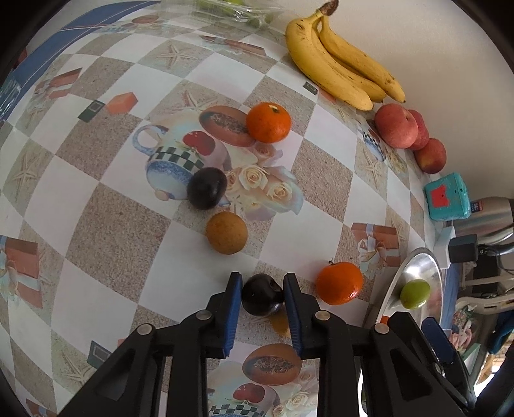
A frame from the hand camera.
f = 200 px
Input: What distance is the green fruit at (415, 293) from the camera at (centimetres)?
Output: Around 16.8 centimetres.
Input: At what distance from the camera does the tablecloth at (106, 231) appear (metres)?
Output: 0.101 metres.
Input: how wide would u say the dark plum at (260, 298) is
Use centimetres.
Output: Somewhere near 2.6 centimetres.
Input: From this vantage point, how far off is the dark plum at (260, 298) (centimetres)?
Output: Depth: 11.0 centimetres.
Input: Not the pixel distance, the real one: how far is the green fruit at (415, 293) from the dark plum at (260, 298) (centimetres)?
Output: I get 19.4 centimetres.
